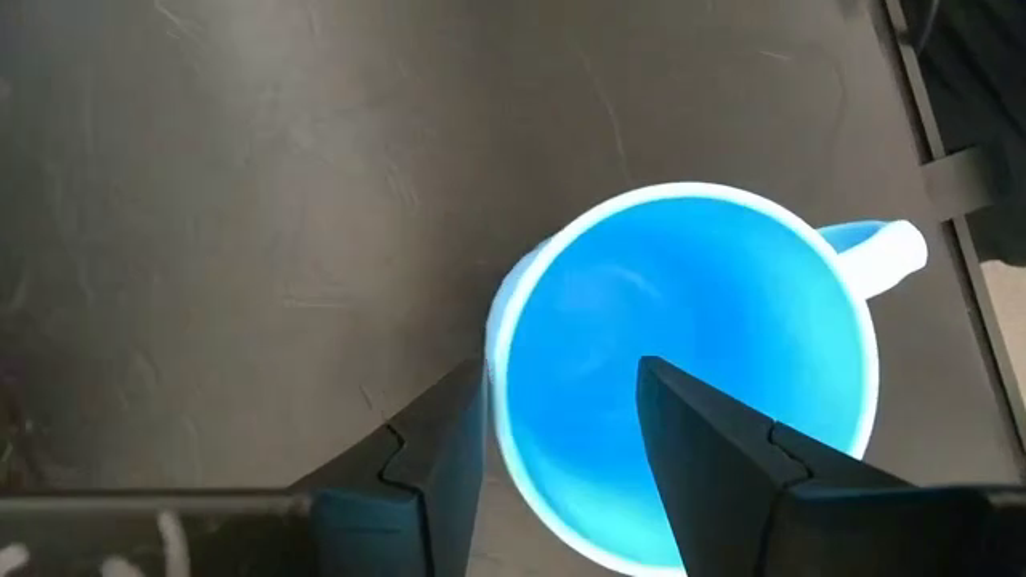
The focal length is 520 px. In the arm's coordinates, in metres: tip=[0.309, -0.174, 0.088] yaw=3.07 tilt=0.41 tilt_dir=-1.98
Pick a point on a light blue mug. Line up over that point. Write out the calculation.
Light blue mug: at (690, 278)
Spot straight below the gripper: (512, 354)
Gap right in the image: about 0.054 m
Gap up in the image: about 0.027 m
Image right, in the arm's axes = (cos(yaw), sin(yaw)) = (cos(3.07), sin(3.07)) = (-0.997, 0.072)
Image up, in the arm's axes = (-sin(yaw), cos(yaw)) = (-0.072, -0.997)
Move = gap right * image right + gap up * image up = 0.054 * (-0.997, 0.072) + 0.027 * (-0.072, -0.997) = (-0.056, -0.023) m
Target = tip + move = (0.309, -0.174) + (-0.056, -0.023) = (0.253, -0.197) m
Length of the move = sqrt((-0.056)^2 + (-0.023)^2) = 0.061 m
Lined up already (within 0.02 m)? 0.061 >= 0.02, so no
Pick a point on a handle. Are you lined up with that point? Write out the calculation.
Handle: at (882, 249)
Spot straight below the gripper: (512, 354)
Gap right in the image: about 0.078 m
Gap up in the image: about 0.031 m
Image right, in the arm's axes = (cos(yaw), sin(yaw)) = (cos(3.07), sin(3.07)) = (-0.997, 0.072)
Image up, in the arm's axes = (-sin(yaw), cos(yaw)) = (-0.072, -0.997)
Move = gap right * image right + gap up * image up = 0.078 * (-0.997, 0.072) + 0.031 * (-0.072, -0.997) = (-0.080, -0.025) m
Target = tip + move = (0.309, -0.174) + (-0.080, -0.025) = (0.229, -0.199) m
Length of the move = sqrt((-0.080)^2 + (-0.025)^2) = 0.084 m
Lined up (within 0.02 m)? 0.084 >= 0.02, so no
